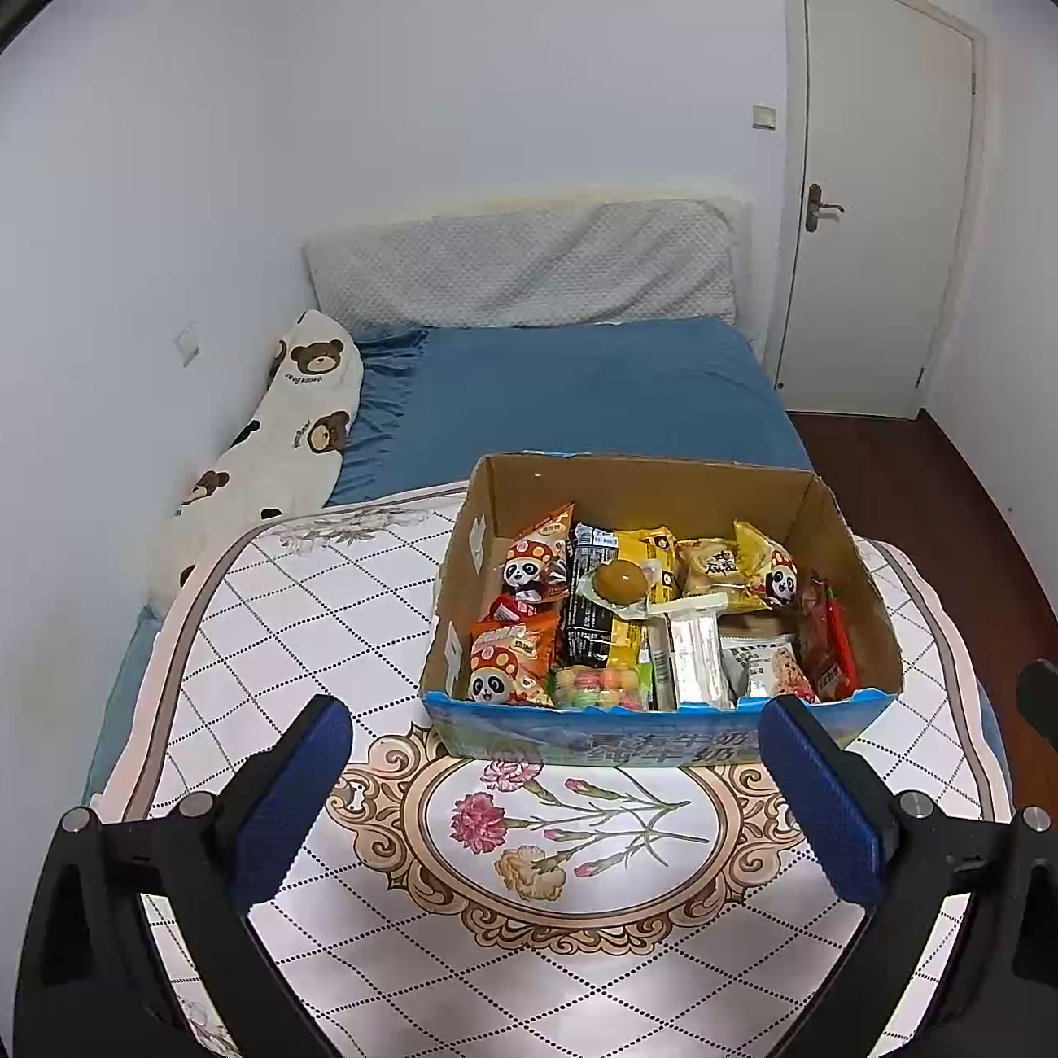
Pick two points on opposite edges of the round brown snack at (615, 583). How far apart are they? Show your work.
True size ≈ 3.9 cm
Endpoints: (597, 589), (644, 576)
Size in the image = √((644 - 597)² + (589 - 576)²) = 49 px
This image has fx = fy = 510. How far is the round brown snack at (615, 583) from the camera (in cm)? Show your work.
Depth = focal length · true size / size in the image = 510 · 3.9 / 49 = 40.6 cm
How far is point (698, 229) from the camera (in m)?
1.408
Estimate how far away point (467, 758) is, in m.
0.364
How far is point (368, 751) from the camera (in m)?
0.364
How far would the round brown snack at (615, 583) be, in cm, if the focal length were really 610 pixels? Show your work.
Depth = focal length · true size / size in the image = 610 · 3.9 / 49 = 48.6 cm
